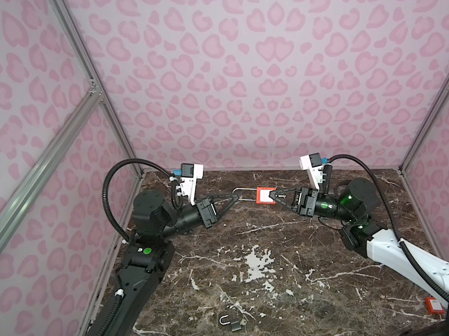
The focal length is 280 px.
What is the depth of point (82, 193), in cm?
90.2
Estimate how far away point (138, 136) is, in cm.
113.4
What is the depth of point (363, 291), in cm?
88.5
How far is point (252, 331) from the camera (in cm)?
81.1
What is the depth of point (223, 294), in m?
0.883
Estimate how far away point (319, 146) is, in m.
1.184
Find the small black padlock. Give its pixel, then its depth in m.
(235, 326), 0.810 m
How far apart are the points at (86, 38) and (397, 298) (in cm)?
125.0
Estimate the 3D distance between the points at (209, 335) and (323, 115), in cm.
85.6
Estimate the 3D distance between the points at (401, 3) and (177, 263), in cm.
105.1
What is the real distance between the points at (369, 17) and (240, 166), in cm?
72.1
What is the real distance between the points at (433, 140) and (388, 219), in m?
0.364
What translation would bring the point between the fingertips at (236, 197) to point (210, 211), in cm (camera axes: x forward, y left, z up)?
-4.3, 5.4, -3.1
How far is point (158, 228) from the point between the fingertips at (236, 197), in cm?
19.3
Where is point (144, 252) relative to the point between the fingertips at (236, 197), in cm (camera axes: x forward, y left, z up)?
-12.0, 16.9, -10.6
